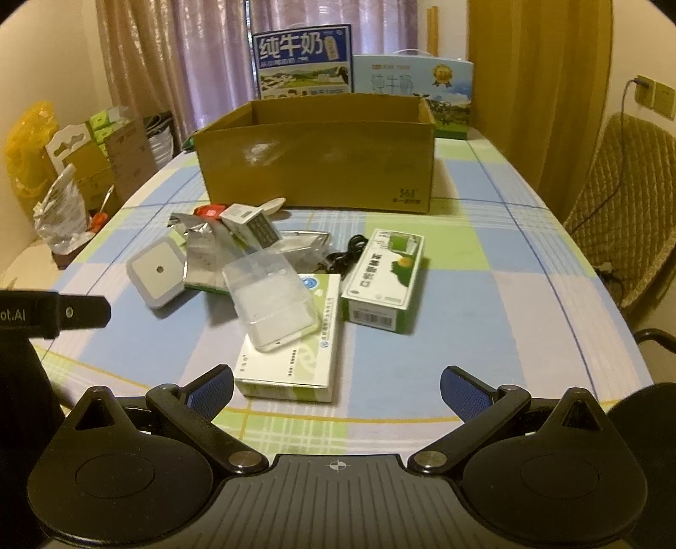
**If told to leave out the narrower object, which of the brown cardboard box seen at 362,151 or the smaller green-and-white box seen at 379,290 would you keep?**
the brown cardboard box

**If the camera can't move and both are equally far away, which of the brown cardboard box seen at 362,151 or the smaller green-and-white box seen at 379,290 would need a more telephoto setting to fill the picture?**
the smaller green-and-white box

